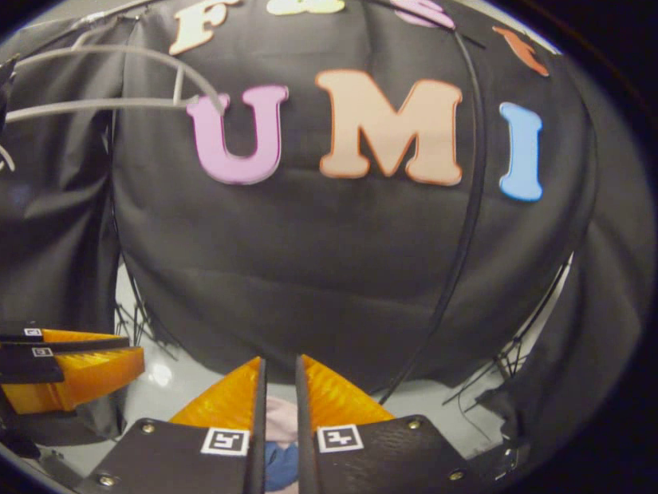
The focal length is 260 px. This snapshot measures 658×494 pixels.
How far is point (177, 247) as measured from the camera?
68.8 centimetres

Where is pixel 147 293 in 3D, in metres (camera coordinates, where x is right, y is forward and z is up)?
(-0.665, 0.760, -0.195)

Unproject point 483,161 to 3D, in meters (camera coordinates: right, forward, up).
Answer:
(0.204, 0.265, 0.122)

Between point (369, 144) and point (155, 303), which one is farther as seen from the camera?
point (155, 303)

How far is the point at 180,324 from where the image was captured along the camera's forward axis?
0.799 meters

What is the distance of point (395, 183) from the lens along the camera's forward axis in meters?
0.600

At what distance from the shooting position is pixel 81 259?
0.500 meters

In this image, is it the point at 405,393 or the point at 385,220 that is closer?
the point at 385,220

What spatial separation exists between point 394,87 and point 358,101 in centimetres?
10.8

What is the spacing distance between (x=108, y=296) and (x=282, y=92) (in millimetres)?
930

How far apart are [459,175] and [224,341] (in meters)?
0.952

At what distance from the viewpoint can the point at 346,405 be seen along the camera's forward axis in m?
0.084

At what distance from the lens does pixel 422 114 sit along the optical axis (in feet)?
1.672

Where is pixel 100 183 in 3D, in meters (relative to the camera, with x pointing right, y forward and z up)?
(-0.725, 0.559, 0.257)

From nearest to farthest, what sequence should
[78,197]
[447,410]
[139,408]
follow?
1. [78,197]
2. [139,408]
3. [447,410]

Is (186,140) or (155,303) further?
(155,303)

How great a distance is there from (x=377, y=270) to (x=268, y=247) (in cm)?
30.5

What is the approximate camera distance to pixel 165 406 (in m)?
0.663

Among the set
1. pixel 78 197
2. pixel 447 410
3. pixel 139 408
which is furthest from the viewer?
pixel 447 410

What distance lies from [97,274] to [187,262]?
1.134ft

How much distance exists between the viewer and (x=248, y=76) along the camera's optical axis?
0.514 m

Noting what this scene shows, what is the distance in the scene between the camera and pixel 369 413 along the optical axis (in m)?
0.077

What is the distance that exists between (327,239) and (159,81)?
2.620ft
